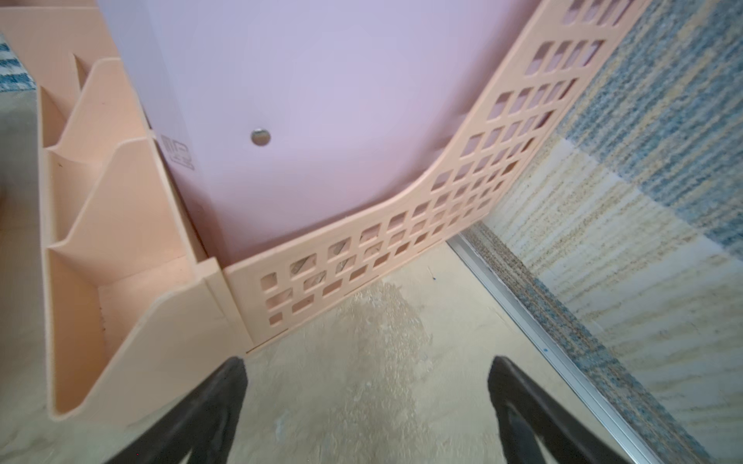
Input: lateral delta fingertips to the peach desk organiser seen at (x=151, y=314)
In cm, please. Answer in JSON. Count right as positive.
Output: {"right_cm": -7.3}
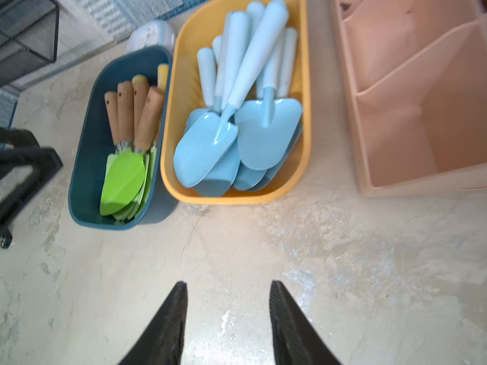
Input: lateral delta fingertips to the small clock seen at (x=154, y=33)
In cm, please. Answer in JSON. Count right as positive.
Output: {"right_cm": -13.3}
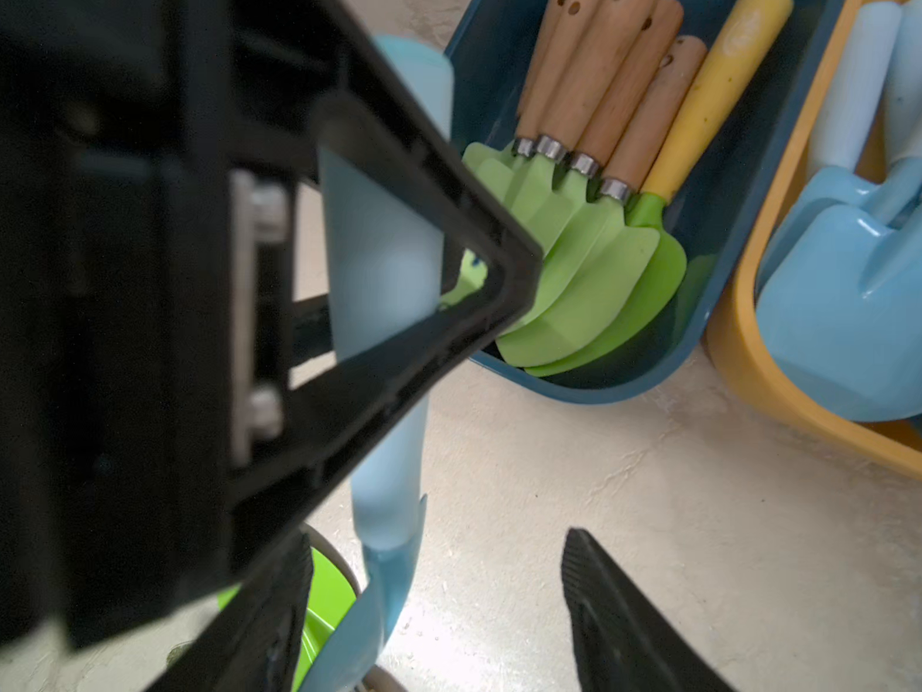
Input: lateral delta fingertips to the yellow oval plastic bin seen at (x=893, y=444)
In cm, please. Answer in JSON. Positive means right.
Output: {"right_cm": 16.0}
